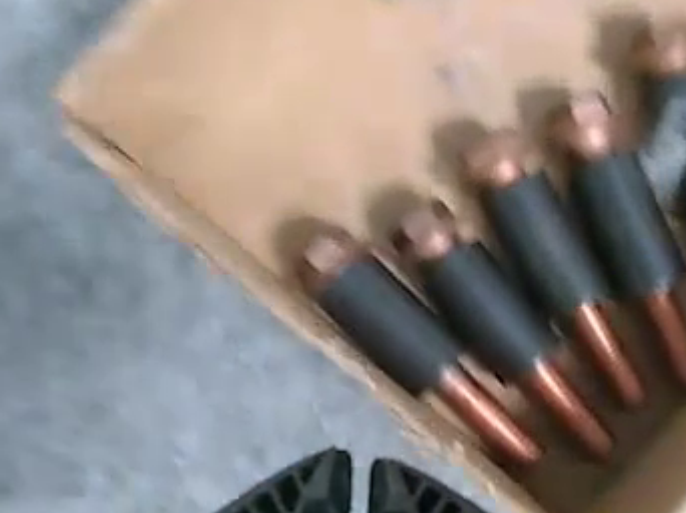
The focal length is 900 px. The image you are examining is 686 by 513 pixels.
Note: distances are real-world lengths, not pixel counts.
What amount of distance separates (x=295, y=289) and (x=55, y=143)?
0.075 metres

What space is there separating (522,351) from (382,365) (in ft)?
0.111

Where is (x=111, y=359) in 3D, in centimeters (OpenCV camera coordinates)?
(-5.9, 2.7, 23.7)

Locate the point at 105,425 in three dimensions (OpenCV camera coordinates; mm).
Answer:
(-60, 43, 234)

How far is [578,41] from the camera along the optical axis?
24.0cm

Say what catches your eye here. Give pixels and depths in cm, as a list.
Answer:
- cardboard box [259, 69]: 24.7 cm

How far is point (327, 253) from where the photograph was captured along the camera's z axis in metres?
0.220

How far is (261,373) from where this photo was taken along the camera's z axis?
0.233m

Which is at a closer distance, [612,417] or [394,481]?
[394,481]

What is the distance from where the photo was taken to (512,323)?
213mm

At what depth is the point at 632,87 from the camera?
23.6 cm

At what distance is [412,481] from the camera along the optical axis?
0.117 metres

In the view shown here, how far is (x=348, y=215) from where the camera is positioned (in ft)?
0.779

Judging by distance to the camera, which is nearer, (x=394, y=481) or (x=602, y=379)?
(x=394, y=481)

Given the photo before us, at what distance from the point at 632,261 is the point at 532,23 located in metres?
0.071

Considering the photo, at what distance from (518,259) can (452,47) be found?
0.061m

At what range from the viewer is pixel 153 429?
0.763 ft

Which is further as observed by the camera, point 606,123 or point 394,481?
point 606,123
